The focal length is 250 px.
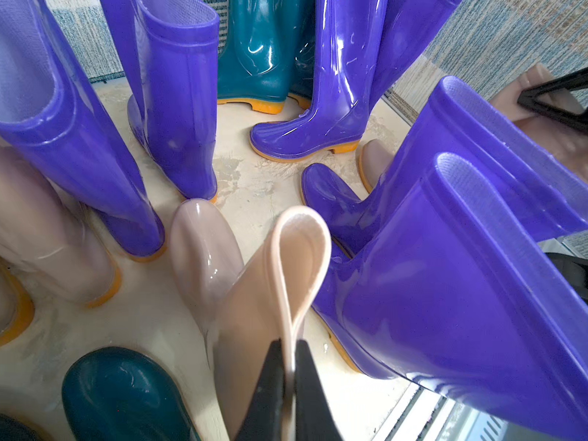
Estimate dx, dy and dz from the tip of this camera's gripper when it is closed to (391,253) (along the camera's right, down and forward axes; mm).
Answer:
(83, -22, 115)

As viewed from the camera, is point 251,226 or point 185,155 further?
point 251,226

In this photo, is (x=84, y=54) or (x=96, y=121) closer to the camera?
(x=96, y=121)

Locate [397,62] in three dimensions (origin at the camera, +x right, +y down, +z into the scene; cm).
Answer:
(18.7, -26.8, 43.9)

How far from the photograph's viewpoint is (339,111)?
0.460 meters

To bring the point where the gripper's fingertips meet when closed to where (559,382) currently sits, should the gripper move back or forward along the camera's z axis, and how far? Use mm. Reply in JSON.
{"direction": "forward", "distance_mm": 29}

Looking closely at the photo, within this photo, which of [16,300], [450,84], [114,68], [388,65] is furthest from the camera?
[114,68]

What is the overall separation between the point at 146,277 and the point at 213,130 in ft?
0.709

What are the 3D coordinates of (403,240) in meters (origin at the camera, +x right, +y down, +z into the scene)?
(0.087, 0.015, 0.197)

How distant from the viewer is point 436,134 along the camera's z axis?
0.229 meters

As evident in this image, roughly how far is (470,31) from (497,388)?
0.674 metres

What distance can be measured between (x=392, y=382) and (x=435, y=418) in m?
0.073

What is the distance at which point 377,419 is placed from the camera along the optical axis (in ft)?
1.088

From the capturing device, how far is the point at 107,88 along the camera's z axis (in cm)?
47.3

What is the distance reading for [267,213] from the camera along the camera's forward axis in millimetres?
430

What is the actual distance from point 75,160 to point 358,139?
472 mm

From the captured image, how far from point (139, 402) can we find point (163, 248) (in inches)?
6.88

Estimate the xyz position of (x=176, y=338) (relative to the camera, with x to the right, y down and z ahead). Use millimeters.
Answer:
(-151, 141, 320)

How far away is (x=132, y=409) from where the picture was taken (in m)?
0.244

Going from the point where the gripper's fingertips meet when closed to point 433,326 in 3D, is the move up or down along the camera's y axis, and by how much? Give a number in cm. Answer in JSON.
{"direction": "down", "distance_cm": 2.5}

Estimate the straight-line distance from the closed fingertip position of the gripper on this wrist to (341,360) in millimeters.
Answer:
297

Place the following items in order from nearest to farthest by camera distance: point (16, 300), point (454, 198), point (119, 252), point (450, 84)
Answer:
point (454, 198) → point (450, 84) → point (16, 300) → point (119, 252)

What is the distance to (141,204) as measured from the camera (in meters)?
0.248

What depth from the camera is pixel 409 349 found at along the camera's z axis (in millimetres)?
210

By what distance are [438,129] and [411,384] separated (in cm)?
32.9

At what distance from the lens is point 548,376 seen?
5.06 inches

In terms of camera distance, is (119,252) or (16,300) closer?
(16,300)
